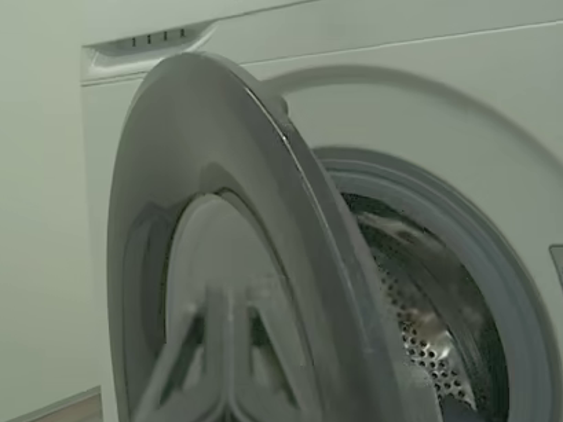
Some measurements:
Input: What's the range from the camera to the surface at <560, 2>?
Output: About 0.376m
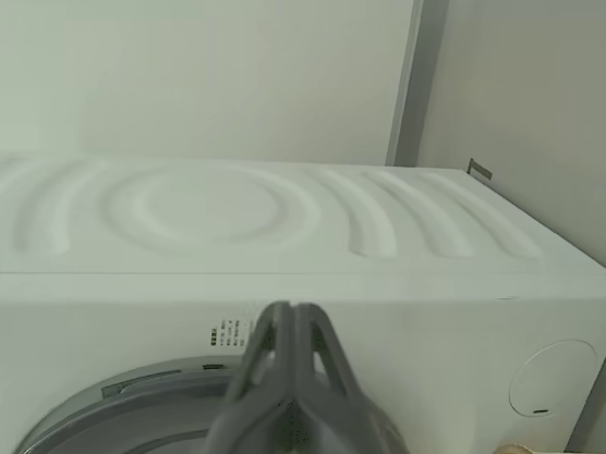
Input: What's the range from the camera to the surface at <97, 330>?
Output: About 0.427m
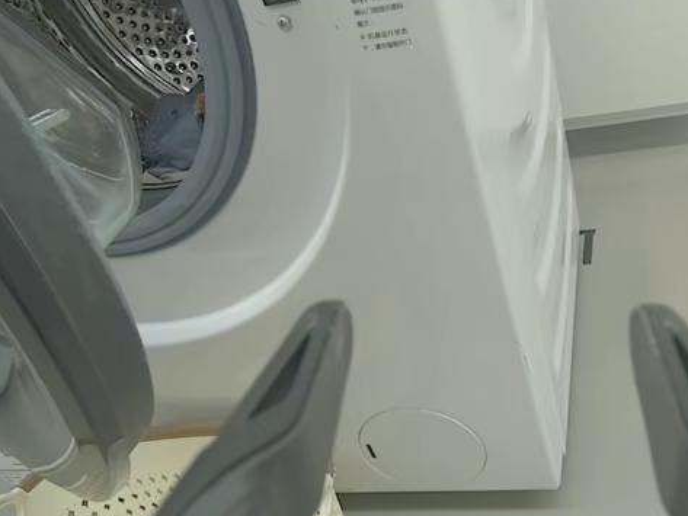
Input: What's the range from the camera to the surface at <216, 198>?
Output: About 0.497m
